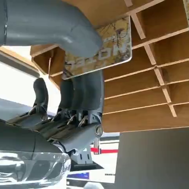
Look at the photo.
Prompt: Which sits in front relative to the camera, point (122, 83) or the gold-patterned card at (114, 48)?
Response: gold-patterned card at (114, 48)

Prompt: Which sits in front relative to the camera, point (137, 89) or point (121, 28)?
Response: point (121, 28)

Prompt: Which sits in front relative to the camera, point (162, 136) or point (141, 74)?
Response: point (141, 74)

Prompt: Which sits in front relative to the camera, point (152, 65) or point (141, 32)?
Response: point (141, 32)

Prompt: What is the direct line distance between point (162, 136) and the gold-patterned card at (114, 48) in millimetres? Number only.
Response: 220

